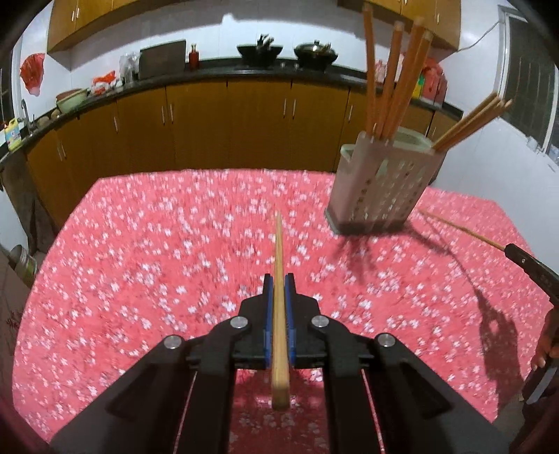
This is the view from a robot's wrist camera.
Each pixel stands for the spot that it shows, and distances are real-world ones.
Question: How far do you reckon the spot at pixel (159, 100) is from the spot at pixel (318, 93)?
Answer: About 0.970 m.

Question: How far do you reckon the spot at pixel (404, 308) is from the spot at pixel (435, 363)?
Answer: About 0.082 m.

Question: How far do you reckon the spot at pixel (285, 179) is from the spot at pixel (223, 126)?
Answer: About 1.047 m.

Question: Is the spot at pixel (288, 293) less than 0.072 m away from where the picture was taken? Reply YES or NO.
Answer: NO.

Question: Say the depth of the spot at pixel (159, 100).
Answer: About 0.976 m.

